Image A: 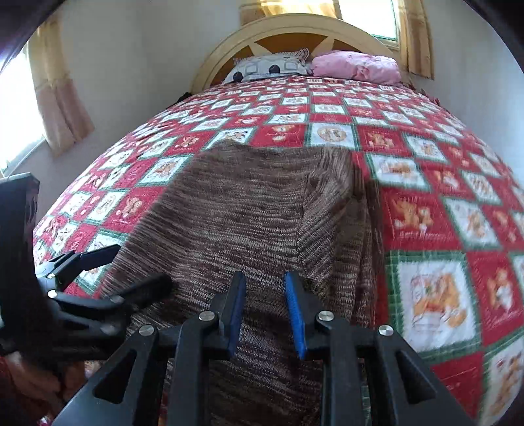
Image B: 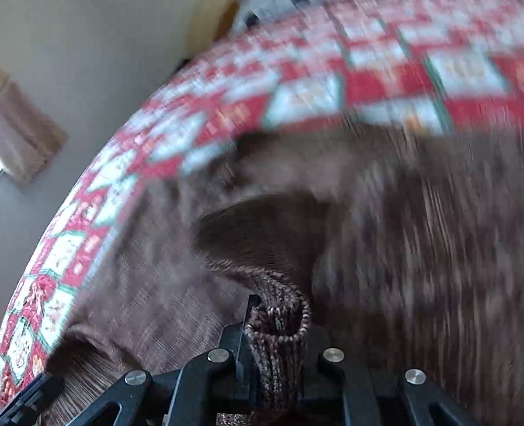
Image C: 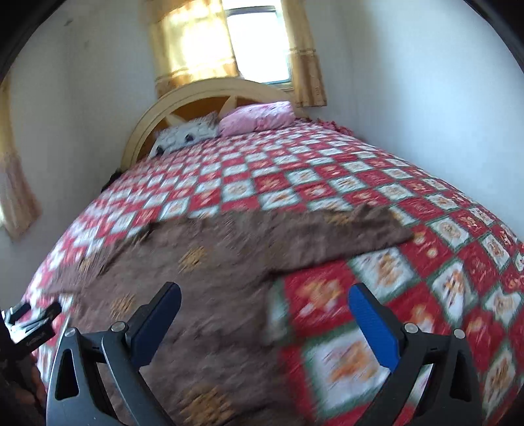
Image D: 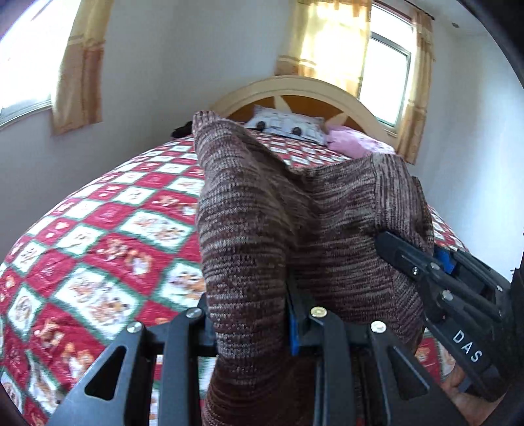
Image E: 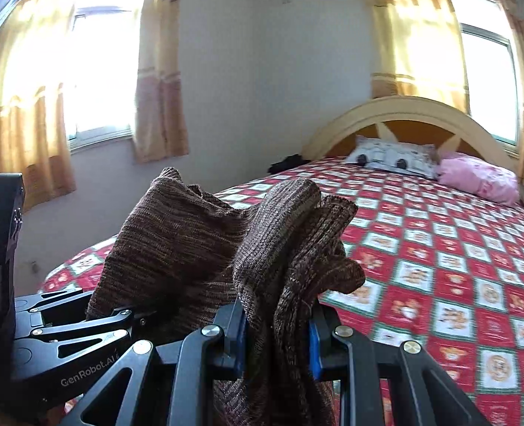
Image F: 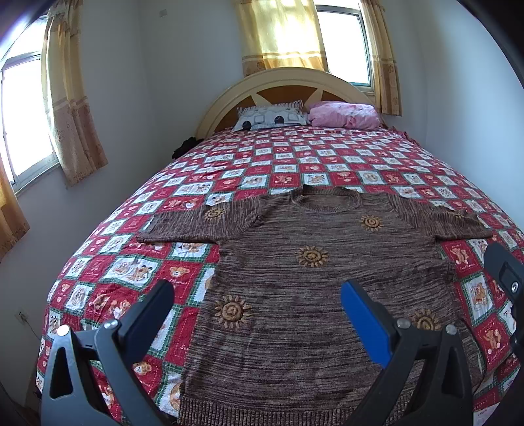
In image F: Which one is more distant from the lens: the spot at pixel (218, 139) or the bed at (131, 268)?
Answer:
The spot at pixel (218, 139)
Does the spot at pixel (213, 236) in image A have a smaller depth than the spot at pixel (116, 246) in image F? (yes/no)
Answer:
Yes
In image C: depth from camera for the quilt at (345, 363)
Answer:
Roughly 15.8 centimetres
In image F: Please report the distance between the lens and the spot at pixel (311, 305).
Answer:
Roughly 24.6 centimetres
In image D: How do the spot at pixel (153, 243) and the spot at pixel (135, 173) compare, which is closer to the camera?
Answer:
The spot at pixel (153, 243)
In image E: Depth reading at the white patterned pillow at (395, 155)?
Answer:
Roughly 121.6 centimetres
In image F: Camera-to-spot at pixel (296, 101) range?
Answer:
Roughly 154.5 centimetres
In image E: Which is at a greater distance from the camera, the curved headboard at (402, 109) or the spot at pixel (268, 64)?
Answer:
The spot at pixel (268, 64)
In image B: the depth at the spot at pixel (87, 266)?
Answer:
Roughly 27.3 centimetres
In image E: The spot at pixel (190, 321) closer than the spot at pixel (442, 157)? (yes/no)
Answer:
Yes
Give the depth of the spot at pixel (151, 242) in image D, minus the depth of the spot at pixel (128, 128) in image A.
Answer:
-104.4 centimetres
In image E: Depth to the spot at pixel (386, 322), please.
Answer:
Roughly 26.8 centimetres
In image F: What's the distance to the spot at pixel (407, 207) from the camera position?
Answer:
Roughly 37.0 centimetres
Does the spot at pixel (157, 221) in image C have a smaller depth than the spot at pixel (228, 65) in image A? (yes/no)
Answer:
Yes
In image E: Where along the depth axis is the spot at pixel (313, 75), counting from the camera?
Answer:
Roughly 167.8 centimetres
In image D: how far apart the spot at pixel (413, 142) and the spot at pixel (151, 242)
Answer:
Roughly 215.2 centimetres
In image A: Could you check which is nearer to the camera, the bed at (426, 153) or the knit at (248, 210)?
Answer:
The knit
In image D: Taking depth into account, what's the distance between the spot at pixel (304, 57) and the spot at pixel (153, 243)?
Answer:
Roughly 181.5 centimetres
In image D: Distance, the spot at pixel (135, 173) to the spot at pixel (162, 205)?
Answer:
Roughly 21.9 centimetres
